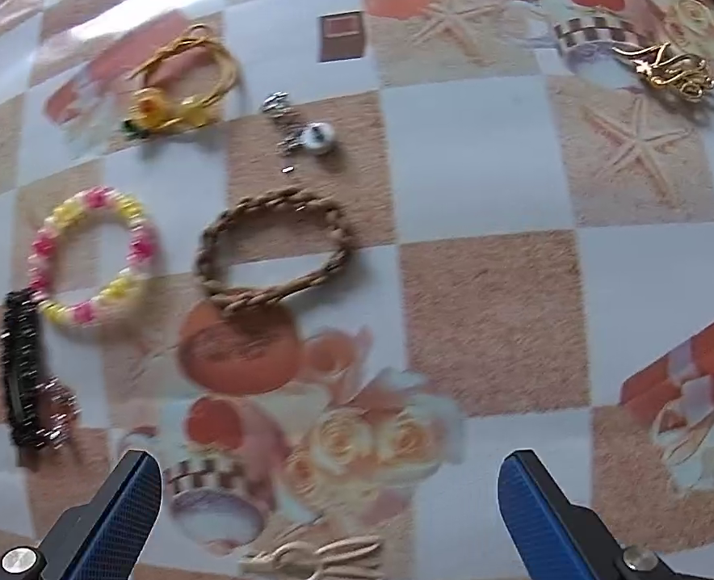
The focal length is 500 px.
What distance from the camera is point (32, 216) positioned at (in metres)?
0.212

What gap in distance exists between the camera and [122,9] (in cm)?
21.6

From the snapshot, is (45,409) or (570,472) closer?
(570,472)

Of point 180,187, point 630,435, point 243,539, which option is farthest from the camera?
point 180,187

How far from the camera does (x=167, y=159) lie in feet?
0.651

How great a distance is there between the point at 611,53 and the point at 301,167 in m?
0.137

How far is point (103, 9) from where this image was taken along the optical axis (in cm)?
22.0

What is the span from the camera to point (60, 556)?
0.215ft

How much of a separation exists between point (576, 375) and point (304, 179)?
0.402 ft

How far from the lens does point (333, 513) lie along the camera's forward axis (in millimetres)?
170

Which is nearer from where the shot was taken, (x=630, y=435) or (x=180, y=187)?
(x=630, y=435)

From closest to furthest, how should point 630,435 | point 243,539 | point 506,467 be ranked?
point 506,467, point 630,435, point 243,539

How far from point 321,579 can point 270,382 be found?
80mm

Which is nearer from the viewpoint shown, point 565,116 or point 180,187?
point 565,116

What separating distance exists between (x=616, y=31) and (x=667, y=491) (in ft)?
0.601

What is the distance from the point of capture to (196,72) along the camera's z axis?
200 millimetres

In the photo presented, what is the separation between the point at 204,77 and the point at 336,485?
0.179 meters

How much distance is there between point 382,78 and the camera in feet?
0.604

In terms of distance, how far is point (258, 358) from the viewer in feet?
0.595

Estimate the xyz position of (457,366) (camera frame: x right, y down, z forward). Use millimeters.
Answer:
(35, 26, 168)

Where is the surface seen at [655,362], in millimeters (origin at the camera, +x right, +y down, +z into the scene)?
(108, 24, 155)

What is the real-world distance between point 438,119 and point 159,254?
123 mm

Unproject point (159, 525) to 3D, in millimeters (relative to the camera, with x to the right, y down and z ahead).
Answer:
(-83, 99, 182)
